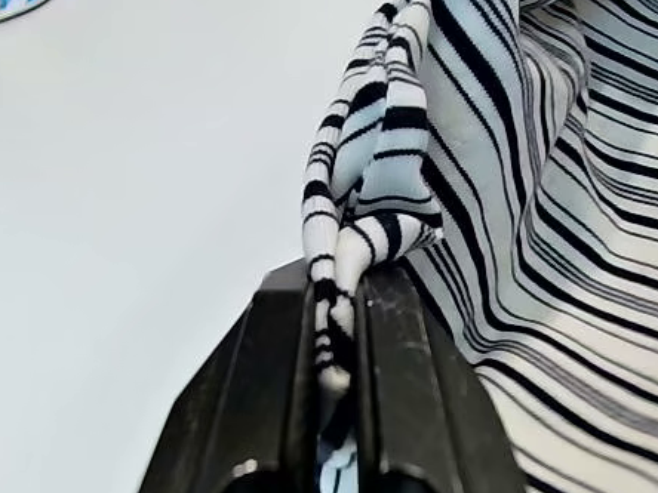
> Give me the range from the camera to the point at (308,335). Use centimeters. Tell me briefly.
Relative to the camera, the point at (308,335) sits at a depth of 6.7 centimeters.
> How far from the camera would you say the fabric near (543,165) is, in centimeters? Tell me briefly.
The range from the camera to the fabric near (543,165) is 13.9 centimeters.
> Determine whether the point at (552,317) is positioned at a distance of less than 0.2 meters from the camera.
yes
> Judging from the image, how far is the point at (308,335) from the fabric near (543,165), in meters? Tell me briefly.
Taking depth into account, the point at (308,335) and the fabric near (543,165) are 0.108 meters apart.
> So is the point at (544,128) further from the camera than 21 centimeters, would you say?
no
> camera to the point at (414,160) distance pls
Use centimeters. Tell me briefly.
The point at (414,160) appears at a camera distance of 8.6 centimeters.
